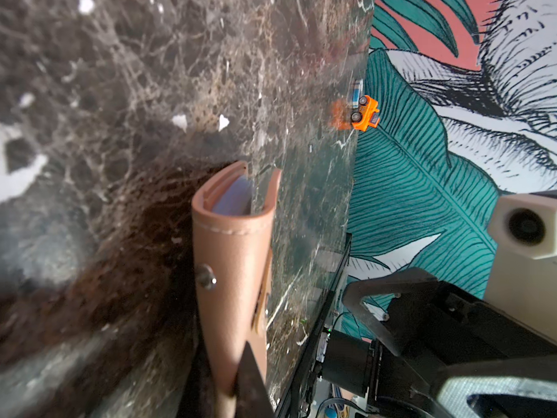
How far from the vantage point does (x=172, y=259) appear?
0.098 metres

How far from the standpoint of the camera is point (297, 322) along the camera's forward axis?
31.0 centimetres

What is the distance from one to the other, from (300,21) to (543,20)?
51.3cm

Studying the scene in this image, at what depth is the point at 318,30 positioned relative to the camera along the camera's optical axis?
226 mm

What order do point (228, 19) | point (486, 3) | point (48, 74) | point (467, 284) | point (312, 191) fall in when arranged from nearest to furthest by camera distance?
point (48, 74) → point (228, 19) → point (312, 191) → point (486, 3) → point (467, 284)

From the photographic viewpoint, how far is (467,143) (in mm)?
569

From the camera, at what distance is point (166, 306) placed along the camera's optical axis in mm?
99

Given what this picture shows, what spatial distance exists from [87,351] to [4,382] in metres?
0.020

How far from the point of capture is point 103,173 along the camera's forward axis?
0.218 feet

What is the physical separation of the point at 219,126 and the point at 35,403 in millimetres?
101

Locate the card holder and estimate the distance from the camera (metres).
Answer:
[233, 258], 0.075 metres

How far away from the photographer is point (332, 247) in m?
0.460

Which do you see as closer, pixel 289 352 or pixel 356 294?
pixel 356 294

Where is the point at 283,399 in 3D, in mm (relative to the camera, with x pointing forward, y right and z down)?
(306, 2, 185)

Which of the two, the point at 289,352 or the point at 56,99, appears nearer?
the point at 56,99

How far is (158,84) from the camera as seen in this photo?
80 millimetres

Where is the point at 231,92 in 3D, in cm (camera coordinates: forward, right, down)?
(12.0, -2.1, -4.9)

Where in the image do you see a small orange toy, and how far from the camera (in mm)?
(365,112), 431 mm

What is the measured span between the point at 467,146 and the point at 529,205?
1.385 ft
